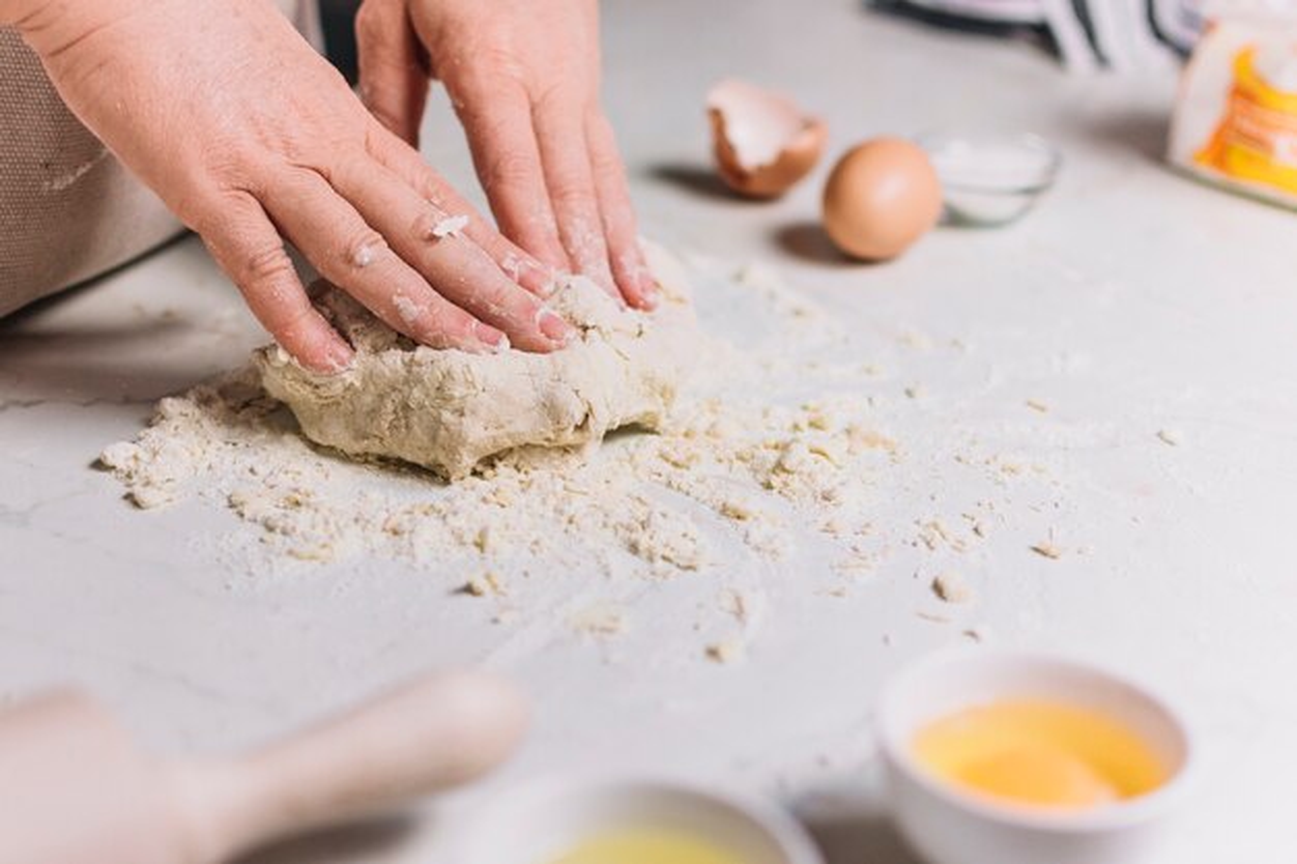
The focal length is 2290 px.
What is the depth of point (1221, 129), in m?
1.004
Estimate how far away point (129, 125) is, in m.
0.726
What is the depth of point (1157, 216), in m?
0.975
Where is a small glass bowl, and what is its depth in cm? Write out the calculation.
Position in the image: (991, 175)
Edges: (937, 173), (1057, 175)
Size in the image = √((1057 - 937)² + (175 - 173)²) = 120 px
Physical size ≈ 5.2 cm
Distance from the camera = focal length × physical size / size in the image = 2290 × 5.2 / 120 = 99.2 cm
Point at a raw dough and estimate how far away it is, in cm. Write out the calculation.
Position in the image: (494, 388)
Edges: (274, 396), (693, 351)
Size in the image = √((693 - 274)² + (396 - 351)²) = 421 px
Physical size ≈ 13.5 cm
Distance from the camera = focal length × physical size / size in the image = 2290 × 13.5 / 421 = 73.4 cm
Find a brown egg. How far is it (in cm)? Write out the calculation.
Position in the image: (881, 199)
Edges: (844, 251), (918, 148)
Size in the image = √((918 - 844)² + (251 - 148)²) = 127 px
Physical size ≈ 5.0 cm
Distance from the camera = focal length × physical size / size in the image = 2290 × 5.0 / 127 = 90.2 cm
